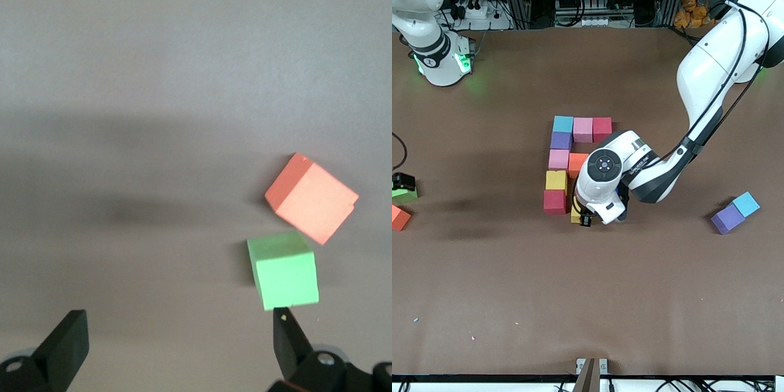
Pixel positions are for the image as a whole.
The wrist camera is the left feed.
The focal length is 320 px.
The distance separating the green cube at (284, 270) from the fingertips is 18.3 centimetres.
In camera coordinates, the orange block at (312, 198) has a depth of 29.7 centimetres.
I need to move sideways to line up with the orange block at (312, 198), and the move is 11.6 centimetres right.
For the jaws to point directly at the orange block at (312, 198), the camera frame direction is up.
